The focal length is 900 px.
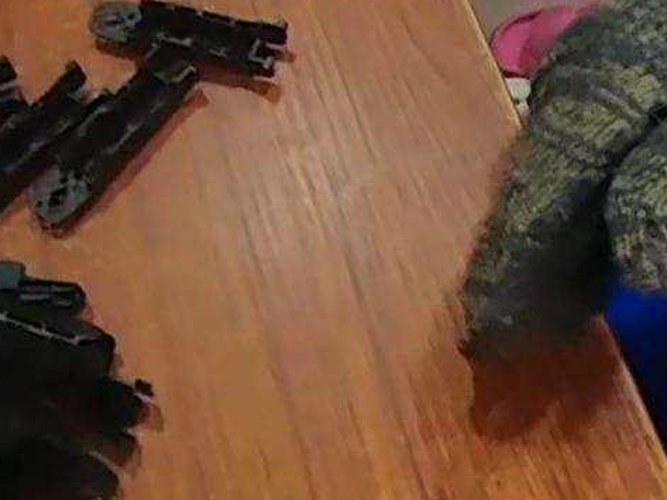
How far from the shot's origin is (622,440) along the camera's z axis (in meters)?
0.240

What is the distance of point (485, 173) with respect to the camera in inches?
10.74

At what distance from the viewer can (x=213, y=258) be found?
0.885 feet

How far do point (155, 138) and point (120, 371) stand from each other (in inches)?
2.96

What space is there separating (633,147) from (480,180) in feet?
0.199

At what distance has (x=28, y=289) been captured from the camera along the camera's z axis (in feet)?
0.837

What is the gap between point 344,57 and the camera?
299mm

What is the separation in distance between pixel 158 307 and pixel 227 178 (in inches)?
1.81

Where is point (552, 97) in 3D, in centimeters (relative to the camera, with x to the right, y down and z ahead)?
(5.6, -3.9, 22.7)

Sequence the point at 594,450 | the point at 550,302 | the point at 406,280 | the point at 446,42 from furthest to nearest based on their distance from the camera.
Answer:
the point at 446,42
the point at 406,280
the point at 594,450
the point at 550,302

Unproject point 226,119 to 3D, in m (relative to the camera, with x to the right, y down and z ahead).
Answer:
(-0.034, -0.042, 0.288)

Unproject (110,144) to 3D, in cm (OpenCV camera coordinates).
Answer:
(-6.9, -3.3, 28.0)

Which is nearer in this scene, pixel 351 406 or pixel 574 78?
pixel 574 78

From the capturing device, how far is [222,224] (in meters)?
0.274

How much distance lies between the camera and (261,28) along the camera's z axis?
290 millimetres

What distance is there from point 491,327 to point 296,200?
0.271 ft

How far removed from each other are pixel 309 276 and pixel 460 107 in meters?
0.073

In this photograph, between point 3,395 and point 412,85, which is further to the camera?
point 412,85

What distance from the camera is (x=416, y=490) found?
0.786 feet

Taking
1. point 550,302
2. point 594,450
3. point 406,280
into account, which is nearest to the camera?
point 550,302

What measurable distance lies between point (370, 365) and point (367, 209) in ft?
0.160

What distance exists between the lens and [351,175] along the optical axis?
0.279m

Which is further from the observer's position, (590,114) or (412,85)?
(412,85)
